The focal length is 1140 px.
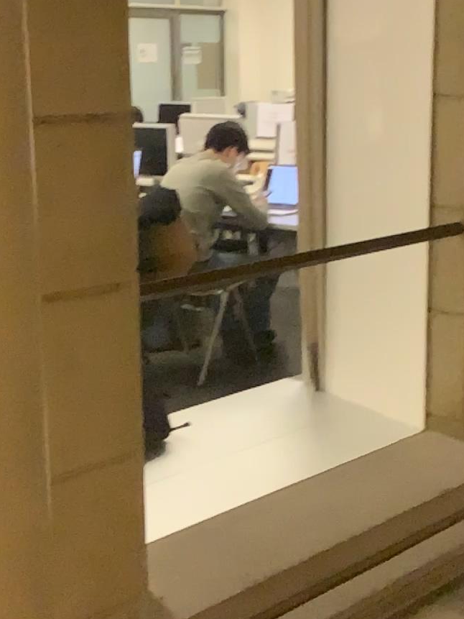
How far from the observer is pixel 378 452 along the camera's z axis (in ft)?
13.2

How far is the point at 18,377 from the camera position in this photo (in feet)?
5.88

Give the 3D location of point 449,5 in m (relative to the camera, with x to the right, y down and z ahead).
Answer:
(0.74, -1.04, 3.89)

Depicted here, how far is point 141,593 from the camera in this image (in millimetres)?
2923

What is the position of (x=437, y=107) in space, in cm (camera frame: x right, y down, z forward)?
(72, -71, 398)

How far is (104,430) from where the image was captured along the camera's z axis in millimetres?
2634

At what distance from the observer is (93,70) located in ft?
8.15

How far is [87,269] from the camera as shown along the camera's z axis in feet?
8.19

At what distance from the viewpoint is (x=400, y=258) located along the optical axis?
14.3 ft

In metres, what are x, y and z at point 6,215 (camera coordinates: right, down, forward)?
(-0.34, -0.14, 1.74)

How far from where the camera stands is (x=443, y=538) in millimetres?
3454

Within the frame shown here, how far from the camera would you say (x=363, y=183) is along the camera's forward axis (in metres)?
4.42
